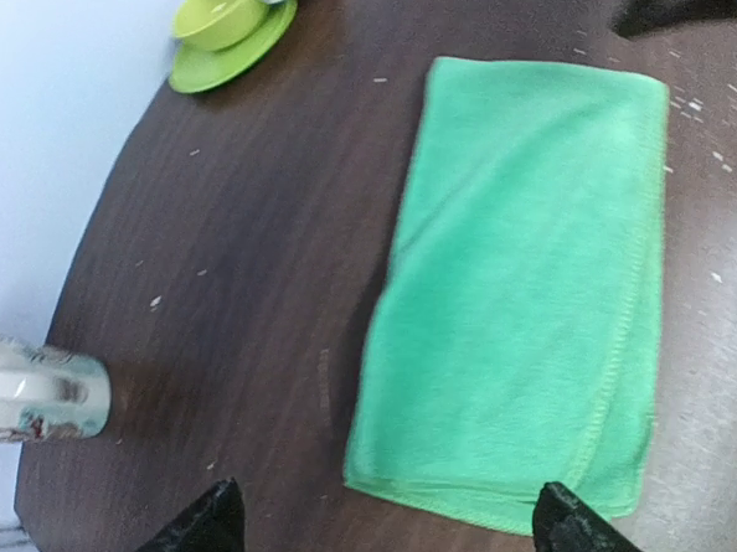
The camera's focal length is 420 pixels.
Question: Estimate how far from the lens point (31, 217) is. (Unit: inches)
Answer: 13.2 in

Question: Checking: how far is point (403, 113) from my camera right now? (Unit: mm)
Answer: 281 mm

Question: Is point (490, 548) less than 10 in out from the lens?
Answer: Yes

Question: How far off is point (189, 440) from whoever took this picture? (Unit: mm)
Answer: 270 mm

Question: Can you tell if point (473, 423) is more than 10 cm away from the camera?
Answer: Yes

